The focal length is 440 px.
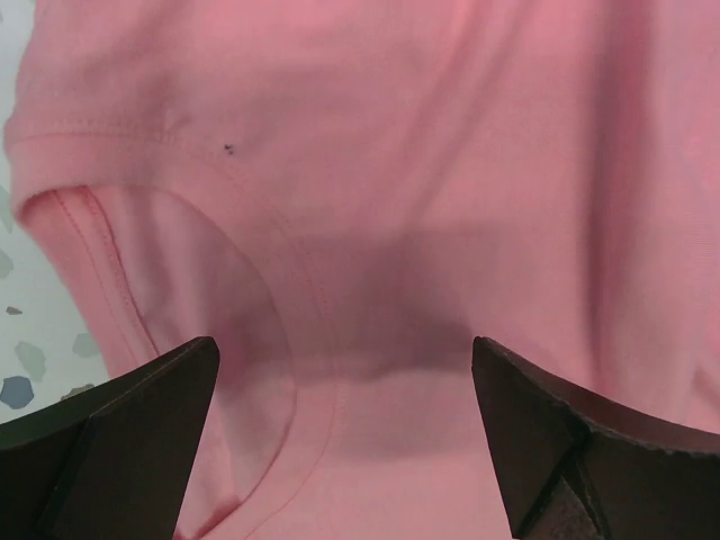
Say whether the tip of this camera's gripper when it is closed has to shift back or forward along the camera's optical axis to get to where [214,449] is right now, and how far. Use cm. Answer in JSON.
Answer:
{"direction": "forward", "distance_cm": 3.1}

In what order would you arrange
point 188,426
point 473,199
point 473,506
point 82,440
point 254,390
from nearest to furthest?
1. point 82,440
2. point 188,426
3. point 473,199
4. point 254,390
5. point 473,506

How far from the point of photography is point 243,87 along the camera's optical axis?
0.13m

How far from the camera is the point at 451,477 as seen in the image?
188 mm

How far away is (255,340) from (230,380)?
0.02m

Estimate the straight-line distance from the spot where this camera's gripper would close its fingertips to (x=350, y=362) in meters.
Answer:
0.02

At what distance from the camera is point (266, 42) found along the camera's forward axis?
13.1cm

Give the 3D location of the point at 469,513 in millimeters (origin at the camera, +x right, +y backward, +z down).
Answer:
(46, -195, 108)

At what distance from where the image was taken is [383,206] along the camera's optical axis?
0.486ft

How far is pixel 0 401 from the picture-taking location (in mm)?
168

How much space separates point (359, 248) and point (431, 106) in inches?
2.04

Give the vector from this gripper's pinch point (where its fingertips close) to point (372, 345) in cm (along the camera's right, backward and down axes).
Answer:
(1.0, -1.7, 0.3)

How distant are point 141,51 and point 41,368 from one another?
4.79 inches

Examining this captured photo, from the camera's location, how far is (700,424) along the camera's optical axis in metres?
0.18

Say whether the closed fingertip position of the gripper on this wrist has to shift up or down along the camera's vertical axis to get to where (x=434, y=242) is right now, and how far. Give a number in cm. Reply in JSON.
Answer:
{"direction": "up", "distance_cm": 3.5}

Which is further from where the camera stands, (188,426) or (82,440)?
(188,426)

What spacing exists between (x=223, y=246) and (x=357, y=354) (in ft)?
0.21

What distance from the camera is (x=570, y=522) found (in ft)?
0.26

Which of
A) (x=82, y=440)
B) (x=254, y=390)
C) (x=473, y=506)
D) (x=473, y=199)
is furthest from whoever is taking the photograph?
(x=473, y=506)

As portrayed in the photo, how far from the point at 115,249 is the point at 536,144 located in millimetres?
145

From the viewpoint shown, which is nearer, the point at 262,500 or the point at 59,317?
the point at 59,317

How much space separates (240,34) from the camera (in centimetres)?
13.0

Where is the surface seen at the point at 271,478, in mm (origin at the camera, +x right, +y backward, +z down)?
(-41, -185, 87)

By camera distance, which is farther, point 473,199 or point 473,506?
point 473,506

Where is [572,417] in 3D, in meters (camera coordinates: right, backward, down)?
(0.038, -0.081, 0.027)

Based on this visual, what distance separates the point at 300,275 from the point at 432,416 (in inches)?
3.12

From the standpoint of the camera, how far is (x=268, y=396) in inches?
6.75
